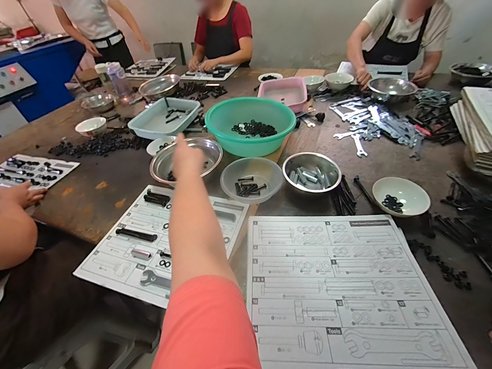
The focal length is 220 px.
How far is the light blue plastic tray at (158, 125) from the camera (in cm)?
104.8
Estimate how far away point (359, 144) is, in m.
0.86
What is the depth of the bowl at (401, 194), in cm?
61.2
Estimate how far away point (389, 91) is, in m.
1.03
